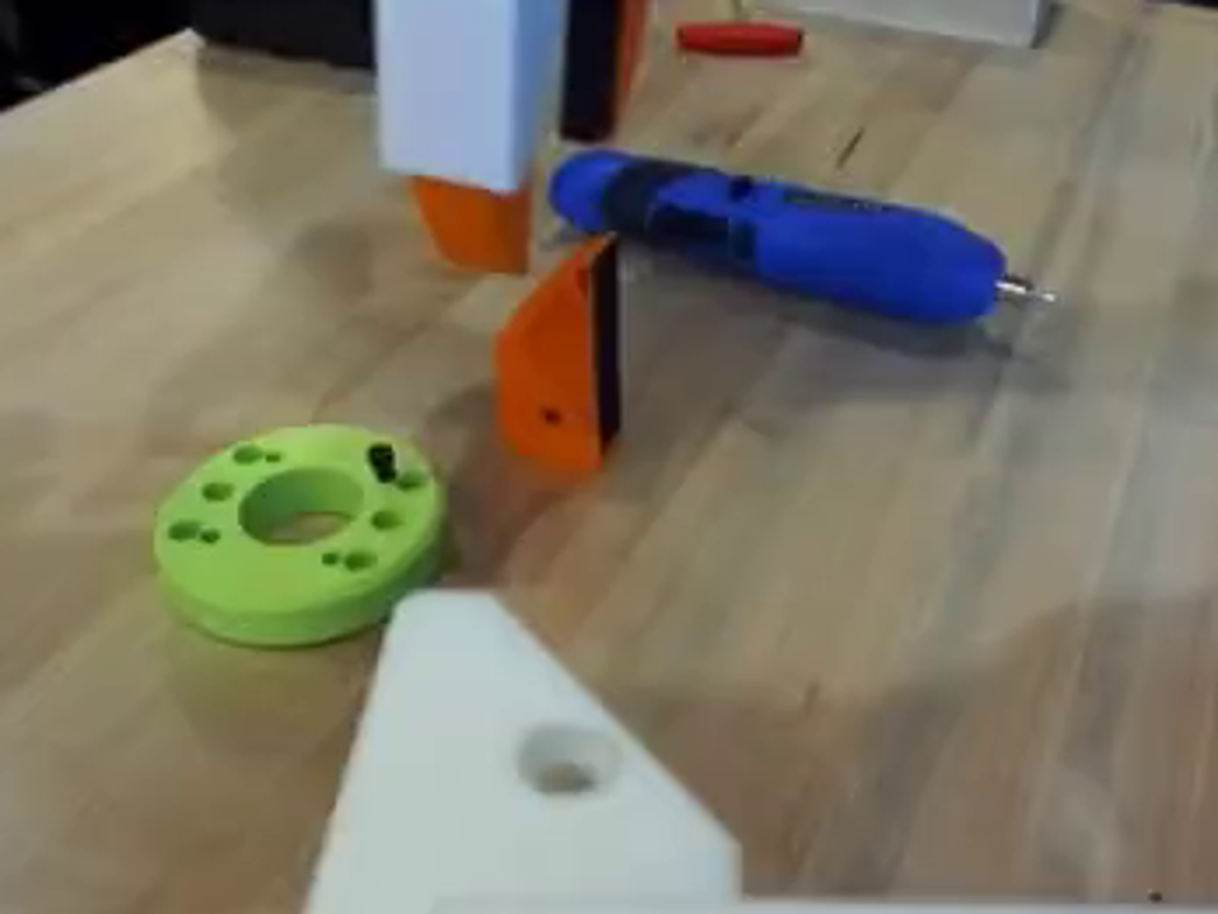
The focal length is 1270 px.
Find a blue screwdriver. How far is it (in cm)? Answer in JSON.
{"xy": [869, 253], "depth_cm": 52.0}
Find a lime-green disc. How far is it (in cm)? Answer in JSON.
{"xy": [295, 530], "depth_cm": 42.0}
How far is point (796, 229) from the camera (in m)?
0.530
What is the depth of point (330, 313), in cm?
53.1
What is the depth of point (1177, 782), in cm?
35.6
